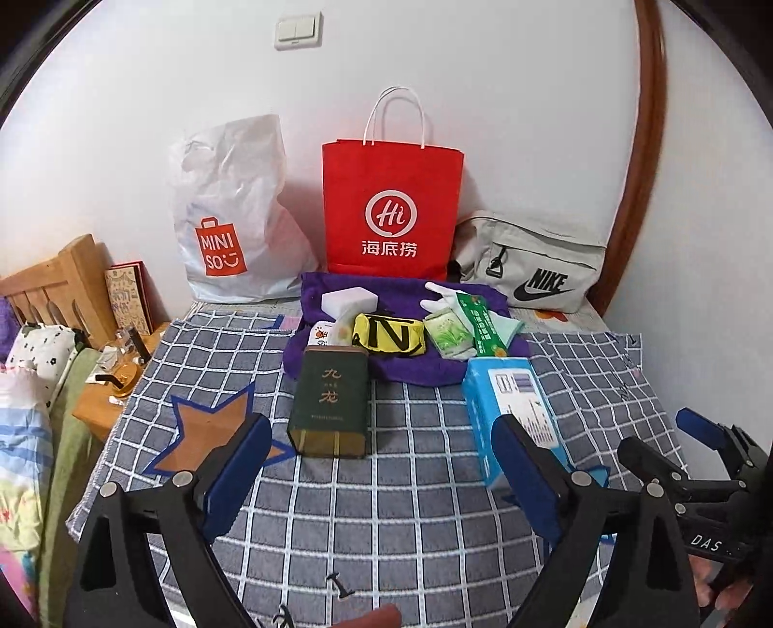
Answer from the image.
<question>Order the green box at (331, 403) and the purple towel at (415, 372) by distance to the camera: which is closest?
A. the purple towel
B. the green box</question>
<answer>B. the green box</answer>
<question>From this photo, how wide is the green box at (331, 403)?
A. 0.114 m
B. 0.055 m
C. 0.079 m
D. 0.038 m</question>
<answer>C. 0.079 m</answer>
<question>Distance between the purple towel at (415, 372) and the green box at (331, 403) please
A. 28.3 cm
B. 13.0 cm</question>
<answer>B. 13.0 cm</answer>
